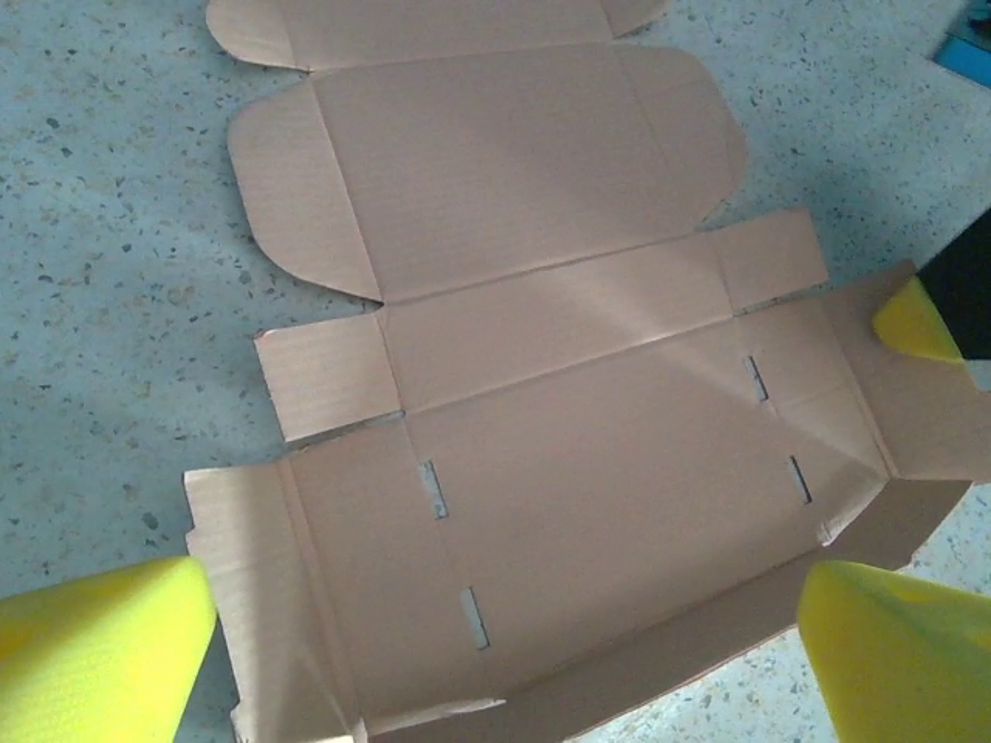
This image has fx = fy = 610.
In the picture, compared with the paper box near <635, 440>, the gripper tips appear lower.
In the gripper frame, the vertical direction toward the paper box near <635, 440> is down.
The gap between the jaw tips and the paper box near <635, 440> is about 15 cm.
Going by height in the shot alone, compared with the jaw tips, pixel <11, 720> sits lower.
